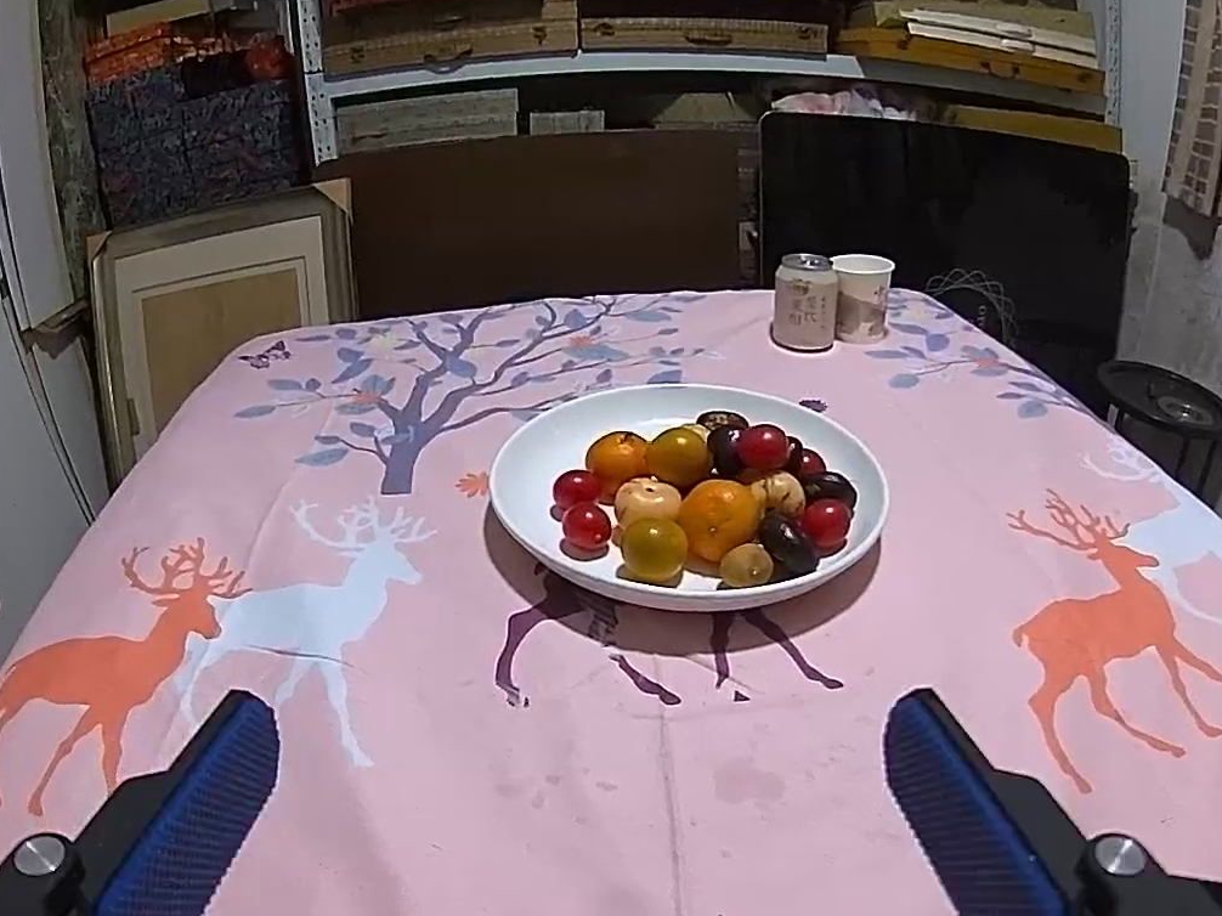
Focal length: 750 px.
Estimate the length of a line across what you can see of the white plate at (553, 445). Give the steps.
Physical size ≈ 25.3 cm
Edges: (491, 497), (887, 497)
Size in pixels = 887 − 491 = 396 px
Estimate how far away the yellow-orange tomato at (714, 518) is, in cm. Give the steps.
Physical size ≈ 4.4 cm
Edges: (688, 537), (752, 493)
Size in pixels = √((752 − 688)² + (537 − 493)²) = 78 px
Depth = focal length × physical size ÷ size in pixels = 750 × 4.4 ÷ 78 = 42.3 cm
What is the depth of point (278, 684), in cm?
36.7
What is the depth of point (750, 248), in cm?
154.2
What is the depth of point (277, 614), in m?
0.417
